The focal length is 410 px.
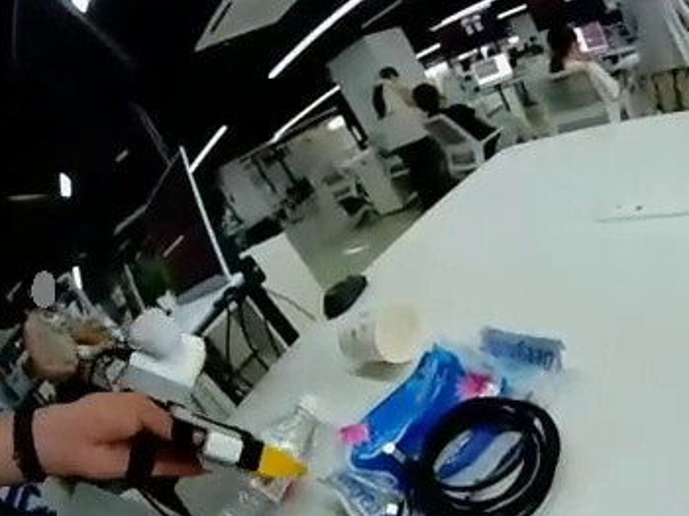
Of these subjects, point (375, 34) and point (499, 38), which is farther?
point (375, 34)

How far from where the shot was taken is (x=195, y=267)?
2.399 feet

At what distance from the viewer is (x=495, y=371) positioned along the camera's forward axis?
316mm

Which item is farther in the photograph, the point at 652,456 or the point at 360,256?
the point at 360,256

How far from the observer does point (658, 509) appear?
0.15m

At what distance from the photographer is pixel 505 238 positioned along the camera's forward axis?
0.59 m

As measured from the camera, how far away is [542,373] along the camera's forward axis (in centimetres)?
28.5

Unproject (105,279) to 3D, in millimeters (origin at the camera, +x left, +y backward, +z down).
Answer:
(2833, -4305, 77)

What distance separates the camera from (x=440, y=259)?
2.143 feet

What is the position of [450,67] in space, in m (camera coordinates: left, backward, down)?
(-0.876, -3.589, -1.855)

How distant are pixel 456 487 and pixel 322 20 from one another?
15.608 ft

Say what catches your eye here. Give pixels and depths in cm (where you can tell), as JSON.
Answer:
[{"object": "paper cup", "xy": [379, 336], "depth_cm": 43.8}, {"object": "bottle", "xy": [297, 430], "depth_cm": 37.7}, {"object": "cable", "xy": [476, 464]}, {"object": "blue packet", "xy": [407, 412], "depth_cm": 31.8}]

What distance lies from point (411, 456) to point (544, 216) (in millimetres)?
456

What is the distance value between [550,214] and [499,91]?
3.46m

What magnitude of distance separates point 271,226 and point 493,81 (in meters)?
2.95

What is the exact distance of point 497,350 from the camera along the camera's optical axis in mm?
340

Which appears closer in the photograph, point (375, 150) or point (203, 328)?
point (203, 328)

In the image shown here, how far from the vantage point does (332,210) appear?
15.668ft
